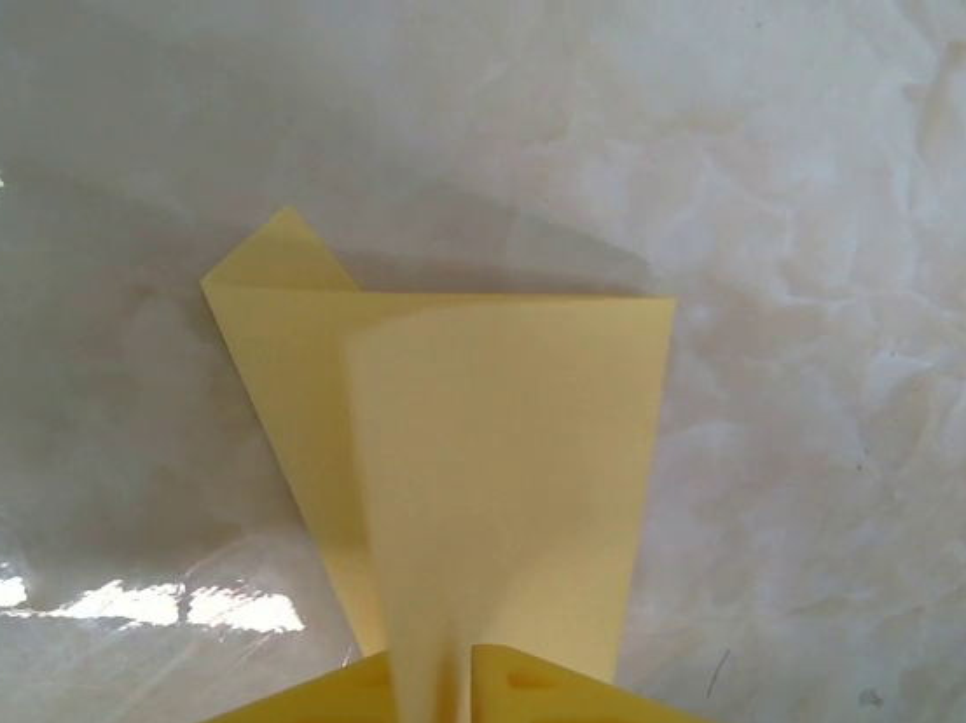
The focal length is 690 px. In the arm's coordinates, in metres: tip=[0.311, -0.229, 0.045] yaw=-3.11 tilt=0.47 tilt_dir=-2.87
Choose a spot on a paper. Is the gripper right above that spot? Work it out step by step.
Paper: pixel (500, 454)
Where the gripper would land: (383, 570)
Offset right in the image ≈ 0.022 m
Offset up in the image ≈ 0.018 m
Image right, in the arm's axes = (cos(yaw), sin(yaw)) = (cos(-3.11), sin(-3.11)) = (-1.000, -0.032)
Image up, in the arm's axes = (-sin(yaw), cos(yaw)) = (0.032, -1.000)
Move = offset right × image right + offset up × image up = 0.022 × (-1.000, -0.032) + 0.018 × (0.032, -1.000) = (-0.021, -0.019) m
Goal = tip + move = (0.311, -0.229) + (-0.021, -0.019) = (0.290, -0.248) m
Distance to move = √((-0.021)² + (-0.019)²) = 0.028 m
Lined up (within 0.02 m)? 0.028 ≥ 0.02, so no
